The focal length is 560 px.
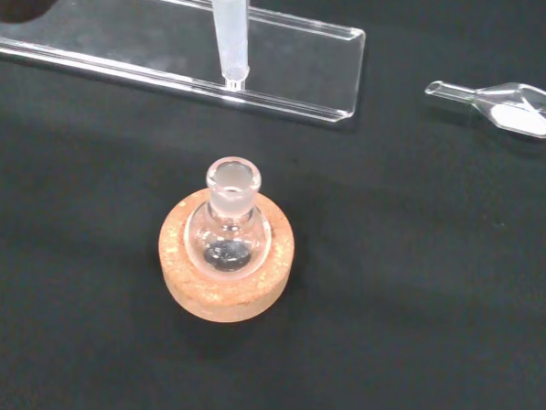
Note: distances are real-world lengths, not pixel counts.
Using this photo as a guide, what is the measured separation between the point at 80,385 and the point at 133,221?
100 millimetres

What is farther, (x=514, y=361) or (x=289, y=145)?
(x=289, y=145)

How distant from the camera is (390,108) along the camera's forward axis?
1.387 ft

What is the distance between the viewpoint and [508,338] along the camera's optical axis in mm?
336

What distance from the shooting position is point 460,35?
474 millimetres

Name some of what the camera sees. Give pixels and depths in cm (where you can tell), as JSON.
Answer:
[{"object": "scoop", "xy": [506, 108], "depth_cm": 41.9}, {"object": "cork ring", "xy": [224, 296]}]

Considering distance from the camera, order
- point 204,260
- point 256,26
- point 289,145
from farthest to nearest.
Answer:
point 256,26 > point 289,145 > point 204,260

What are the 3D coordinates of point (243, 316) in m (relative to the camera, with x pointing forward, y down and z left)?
(0.318, 0.063, 0.017)

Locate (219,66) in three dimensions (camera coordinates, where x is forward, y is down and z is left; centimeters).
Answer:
(42.3, -10.5, 4.1)

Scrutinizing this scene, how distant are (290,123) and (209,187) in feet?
0.494

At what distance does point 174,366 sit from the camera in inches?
12.09

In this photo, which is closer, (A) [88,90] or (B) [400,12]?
(A) [88,90]

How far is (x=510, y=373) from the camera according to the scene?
325 millimetres

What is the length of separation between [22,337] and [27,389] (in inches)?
1.13

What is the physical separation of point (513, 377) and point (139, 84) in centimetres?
31.1

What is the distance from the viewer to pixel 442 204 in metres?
0.382

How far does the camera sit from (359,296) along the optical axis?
1.114ft

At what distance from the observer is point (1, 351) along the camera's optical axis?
30.2cm
